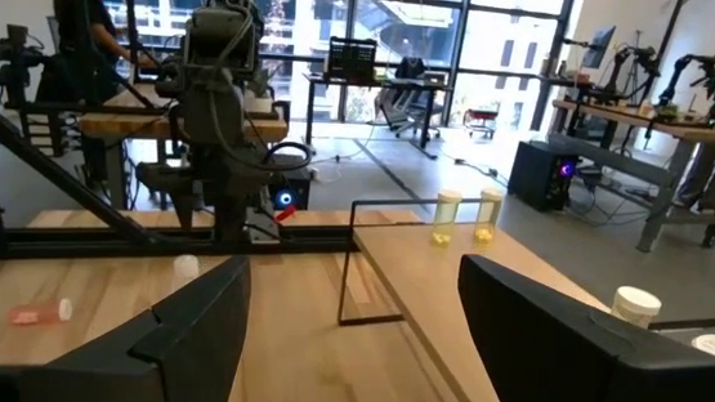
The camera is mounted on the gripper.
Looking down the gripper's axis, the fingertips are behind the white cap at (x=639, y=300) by 0.152 m.
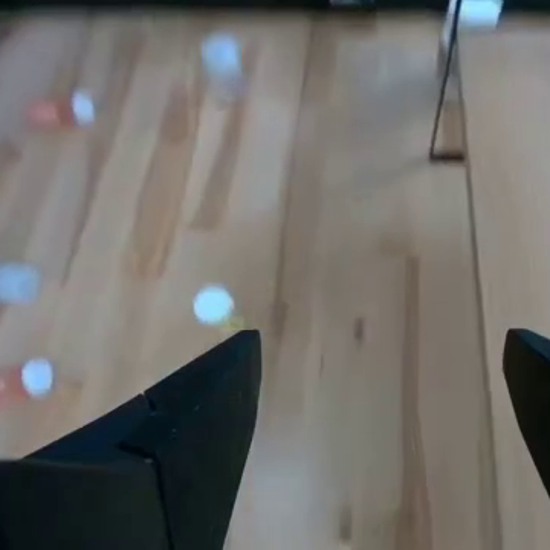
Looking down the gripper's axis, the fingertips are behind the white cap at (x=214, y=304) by 0.282 m.
